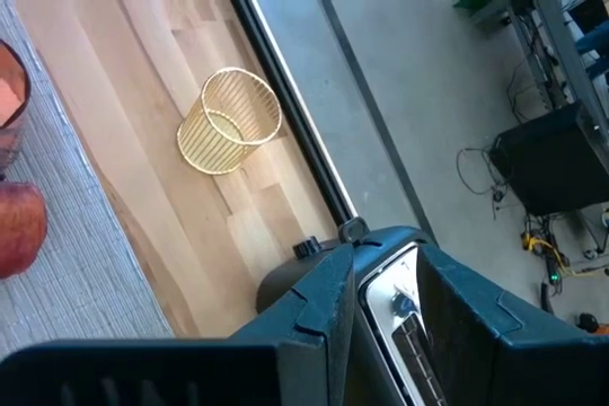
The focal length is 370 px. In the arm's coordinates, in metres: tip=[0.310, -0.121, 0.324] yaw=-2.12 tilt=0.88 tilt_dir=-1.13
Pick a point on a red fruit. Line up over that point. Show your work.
Red fruit: pixel (24, 219)
Spot straight below the gripper: (186, 308)
Error right in the picture ~ -0.133 m
Error up in the picture ~ 0.057 m
Picture right, in the arm's axes = (cos(yaw), sin(yaw)) = (cos(-2.12), sin(-2.12)) = (-0.522, -0.853)
Picture up, in the arm's axes = (-sin(yaw), cos(yaw)) = (0.853, -0.522)
Move = error right * picture right + error up * picture up = -0.133 * (-0.522, -0.853) + 0.057 * (0.853, -0.522) = (0.118, 0.084) m
Target = tip + move = (0.310, -0.121) + (0.118, 0.084) = (0.428, -0.037) m
Length of the move = sqrt(0.118**2 + 0.084**2) = 0.145 m
Lined up to begin with (within 0.02 m)? 0.145 >= 0.02, so no
